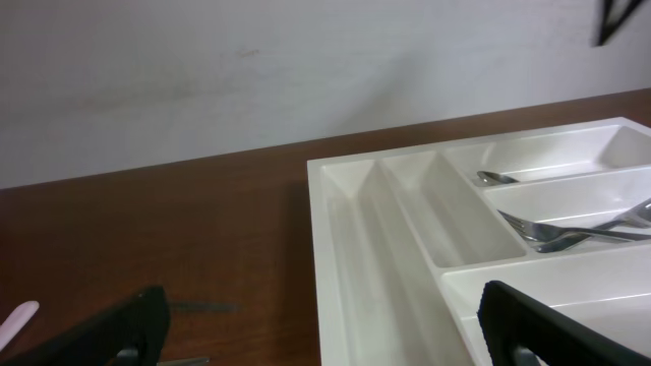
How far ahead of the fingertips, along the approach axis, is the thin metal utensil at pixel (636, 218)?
Roughly 22.1 centimeters.
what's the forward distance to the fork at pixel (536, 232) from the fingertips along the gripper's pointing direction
Roughly 21.3 centimeters.
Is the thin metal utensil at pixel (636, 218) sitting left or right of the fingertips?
Right.
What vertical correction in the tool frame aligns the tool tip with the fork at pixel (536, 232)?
Down by 12.3 centimeters.
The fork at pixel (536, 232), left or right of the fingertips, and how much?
Right by 21.8 centimeters.
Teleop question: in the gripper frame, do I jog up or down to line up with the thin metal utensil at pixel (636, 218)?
Down.
